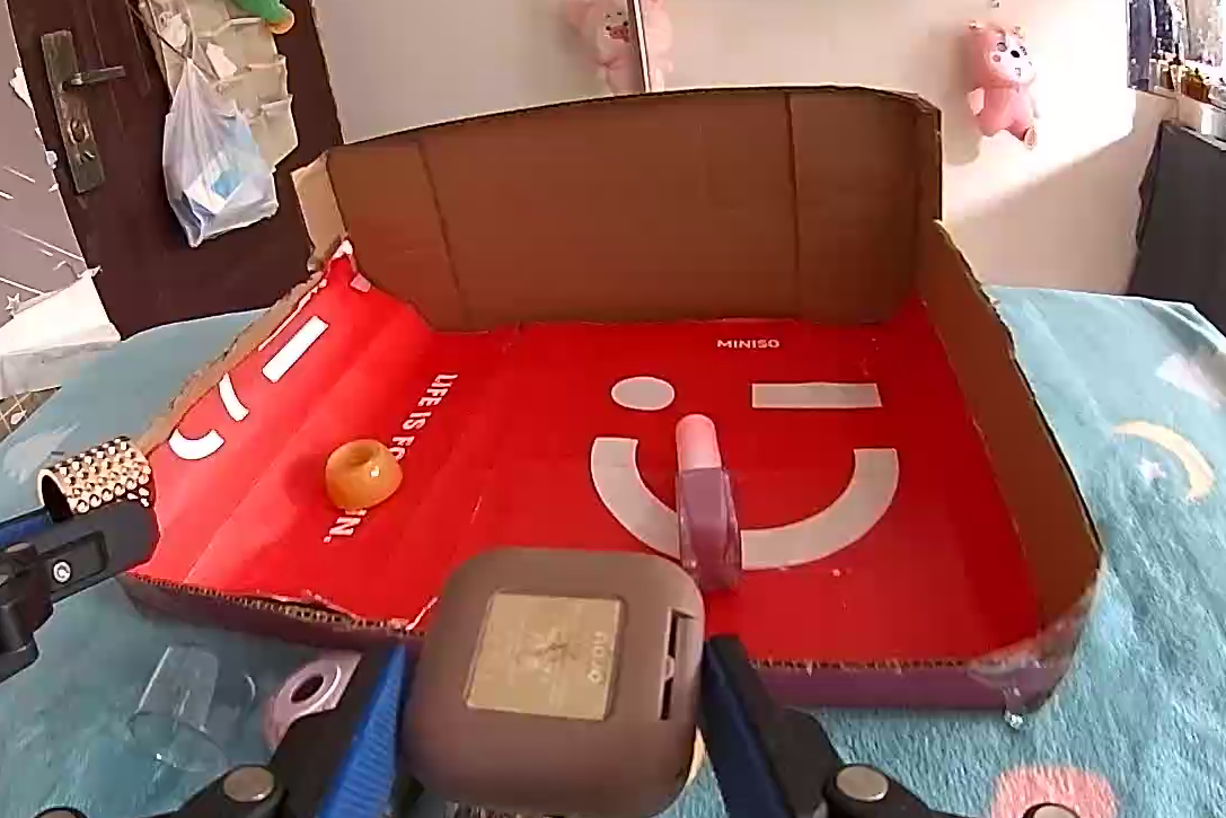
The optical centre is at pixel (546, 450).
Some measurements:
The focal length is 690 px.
Identify the orange ball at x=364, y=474 and give its position relative to the camera as x, y, z in centimeters, using the axes x right, y down, z forward.

(-8.6, -0.1, 31.0)

How is the taupe square compact positioned relative to the camera? Give its x, y, z in centimeters, where the axes are x right, y down, z forward.

(0.0, 3.4, 10.6)

